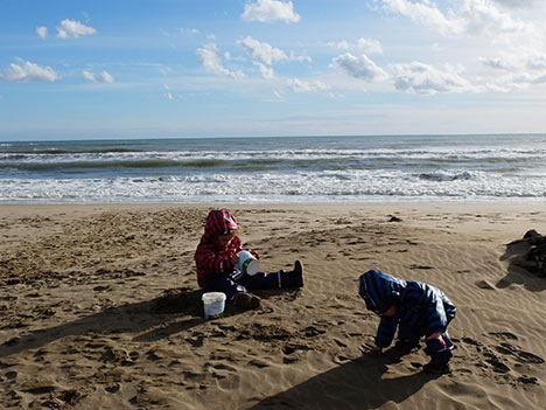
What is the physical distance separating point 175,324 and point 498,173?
74.4 feet

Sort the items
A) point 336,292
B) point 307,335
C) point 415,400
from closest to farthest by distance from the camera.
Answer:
point 415,400
point 307,335
point 336,292

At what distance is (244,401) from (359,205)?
442 inches

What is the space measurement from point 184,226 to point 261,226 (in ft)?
6.04

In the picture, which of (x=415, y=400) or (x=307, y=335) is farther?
(x=307, y=335)

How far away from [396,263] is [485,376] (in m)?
3.01

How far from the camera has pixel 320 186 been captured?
63.9ft

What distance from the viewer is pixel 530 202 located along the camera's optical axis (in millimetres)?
14391

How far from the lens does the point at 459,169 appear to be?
84.2 ft

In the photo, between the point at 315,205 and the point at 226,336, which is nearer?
the point at 226,336

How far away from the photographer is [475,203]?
14.2m

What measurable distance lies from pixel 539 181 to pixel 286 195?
10.9 metres

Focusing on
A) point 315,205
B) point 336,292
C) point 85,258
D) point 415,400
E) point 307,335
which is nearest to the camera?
point 415,400

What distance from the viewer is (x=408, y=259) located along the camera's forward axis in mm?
7121

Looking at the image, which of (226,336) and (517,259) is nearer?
(226,336)

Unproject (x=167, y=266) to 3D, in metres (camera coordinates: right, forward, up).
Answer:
(-1.64, 7.61, -0.96)

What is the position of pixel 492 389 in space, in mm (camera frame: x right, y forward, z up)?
(1831, 3882, -1533)

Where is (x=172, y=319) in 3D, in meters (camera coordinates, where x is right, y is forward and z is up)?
(-1.11, 5.42, -1.27)

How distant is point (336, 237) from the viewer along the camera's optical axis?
28.6 ft

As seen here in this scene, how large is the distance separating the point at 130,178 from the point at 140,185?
10.6 feet

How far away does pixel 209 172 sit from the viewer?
27.5 meters

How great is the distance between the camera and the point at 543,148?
43.8 meters

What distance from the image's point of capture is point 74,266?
8.07m
